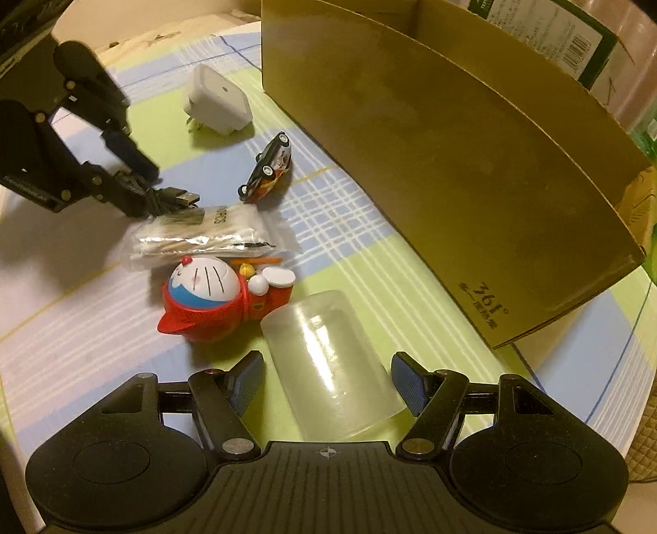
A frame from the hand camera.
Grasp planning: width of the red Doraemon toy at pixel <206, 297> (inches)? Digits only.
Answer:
1.4
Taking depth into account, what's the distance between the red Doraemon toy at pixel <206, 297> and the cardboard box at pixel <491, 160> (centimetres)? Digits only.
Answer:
14.6
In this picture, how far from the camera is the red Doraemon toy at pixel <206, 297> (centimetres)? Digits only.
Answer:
13.2
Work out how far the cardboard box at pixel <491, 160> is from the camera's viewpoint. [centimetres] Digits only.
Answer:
11.9
